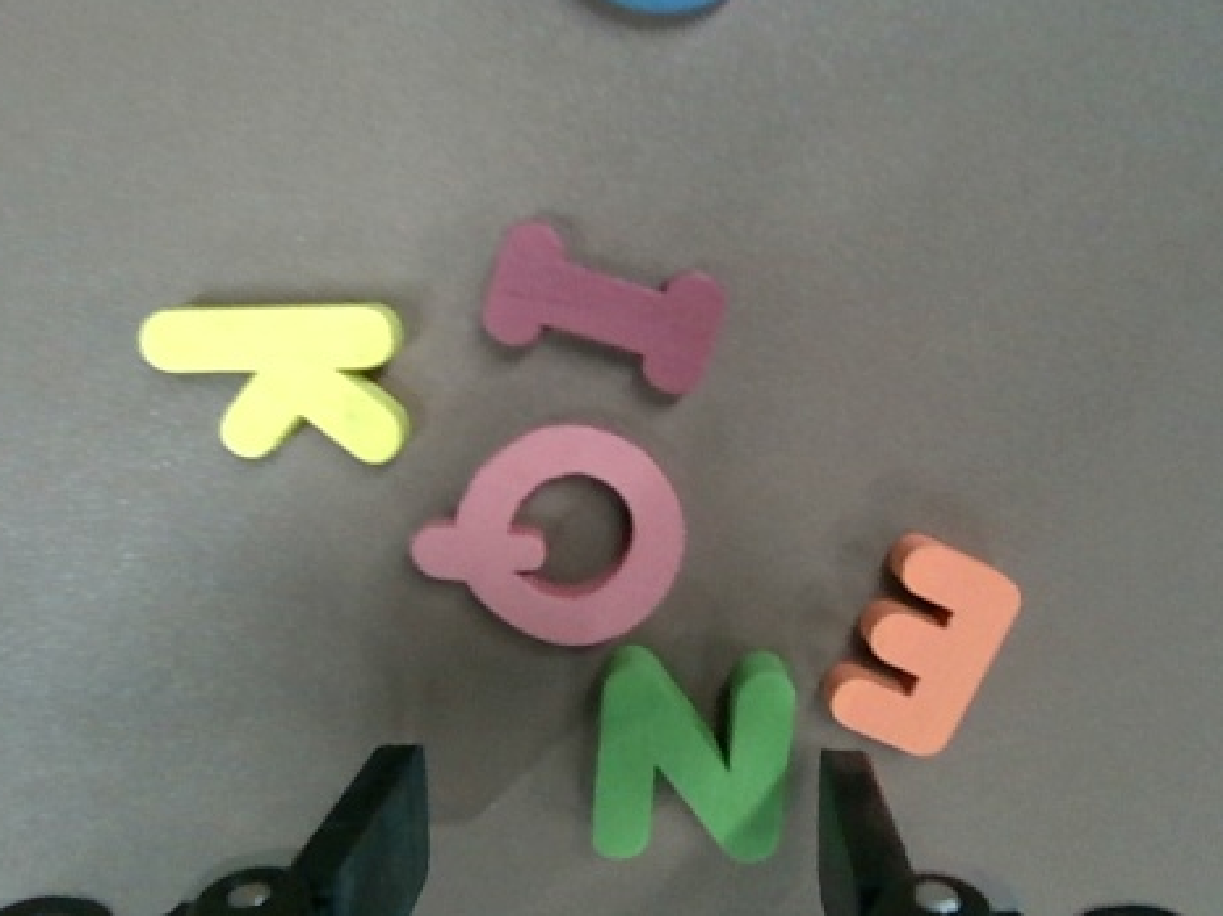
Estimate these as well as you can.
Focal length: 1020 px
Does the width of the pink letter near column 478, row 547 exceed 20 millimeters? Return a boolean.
True
